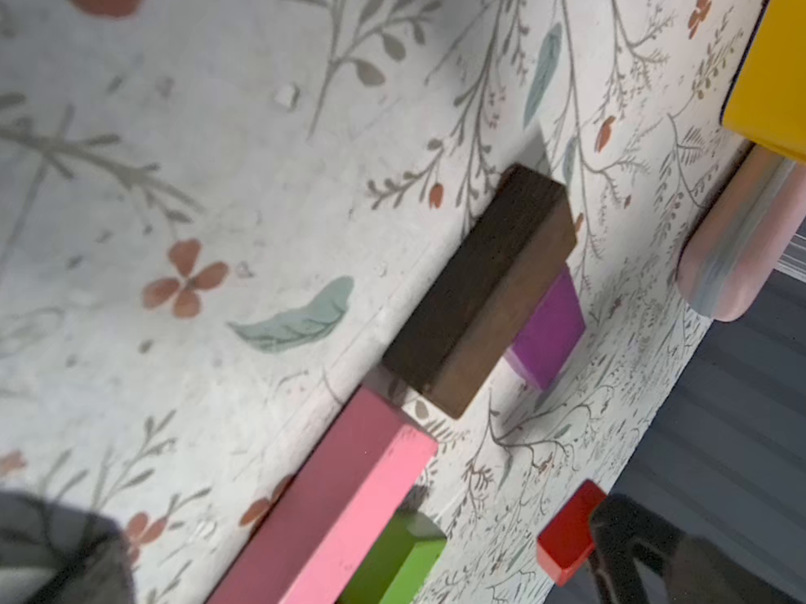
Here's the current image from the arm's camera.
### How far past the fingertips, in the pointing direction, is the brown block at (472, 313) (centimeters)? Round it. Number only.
5

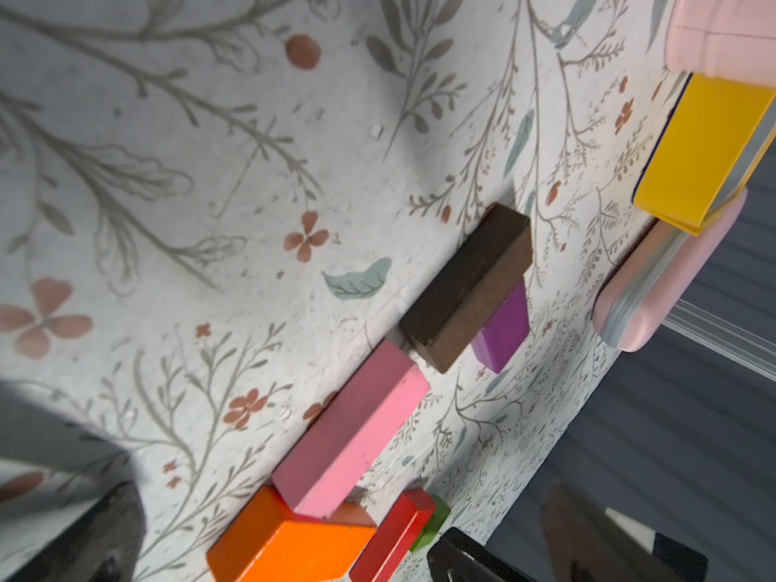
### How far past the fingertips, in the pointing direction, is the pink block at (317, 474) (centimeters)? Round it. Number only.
3

